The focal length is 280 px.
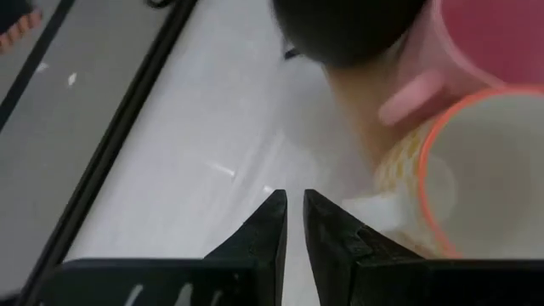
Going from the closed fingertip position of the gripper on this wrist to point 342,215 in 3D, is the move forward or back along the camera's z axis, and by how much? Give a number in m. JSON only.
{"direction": "back", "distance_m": 0.030}

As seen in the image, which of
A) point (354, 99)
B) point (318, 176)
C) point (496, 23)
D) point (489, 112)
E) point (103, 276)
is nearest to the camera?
point (103, 276)

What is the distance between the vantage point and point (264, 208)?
85mm

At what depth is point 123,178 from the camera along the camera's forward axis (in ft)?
1.266

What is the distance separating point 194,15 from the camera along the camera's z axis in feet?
1.346

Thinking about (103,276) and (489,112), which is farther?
(489,112)

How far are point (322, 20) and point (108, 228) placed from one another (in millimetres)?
381

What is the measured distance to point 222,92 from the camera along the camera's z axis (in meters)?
0.393

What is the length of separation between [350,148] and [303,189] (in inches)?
3.37

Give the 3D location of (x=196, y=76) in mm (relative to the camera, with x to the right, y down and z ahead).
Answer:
(-112, -114, 398)

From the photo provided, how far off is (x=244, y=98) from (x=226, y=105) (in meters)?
0.027

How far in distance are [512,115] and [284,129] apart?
272mm

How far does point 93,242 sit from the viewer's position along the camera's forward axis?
1.239ft

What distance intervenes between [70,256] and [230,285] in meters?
0.458

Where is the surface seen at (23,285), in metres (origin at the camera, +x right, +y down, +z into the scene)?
(-0.351, 0.181, 0.381)

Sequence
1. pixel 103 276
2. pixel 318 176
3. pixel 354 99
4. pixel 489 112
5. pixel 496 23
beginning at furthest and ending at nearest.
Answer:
1. pixel 318 176
2. pixel 354 99
3. pixel 496 23
4. pixel 489 112
5. pixel 103 276

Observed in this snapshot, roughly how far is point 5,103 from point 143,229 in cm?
87.4

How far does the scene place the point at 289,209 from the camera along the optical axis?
14.38 inches

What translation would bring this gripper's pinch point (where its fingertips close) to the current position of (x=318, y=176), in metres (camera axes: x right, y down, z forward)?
(0.049, 0.009, 0.259)

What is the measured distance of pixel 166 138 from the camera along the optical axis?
0.389 meters

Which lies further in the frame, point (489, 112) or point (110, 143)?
point (110, 143)

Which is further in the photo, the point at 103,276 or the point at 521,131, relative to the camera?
the point at 521,131

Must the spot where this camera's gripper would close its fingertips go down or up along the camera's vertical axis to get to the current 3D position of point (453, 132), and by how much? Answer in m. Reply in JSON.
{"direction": "up", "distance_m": 0.032}

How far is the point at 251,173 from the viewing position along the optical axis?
37.5cm

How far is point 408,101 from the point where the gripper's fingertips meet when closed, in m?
0.097

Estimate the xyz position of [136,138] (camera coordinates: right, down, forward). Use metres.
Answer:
(-0.198, -0.024, 0.393)

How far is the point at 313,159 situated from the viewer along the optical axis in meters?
0.373
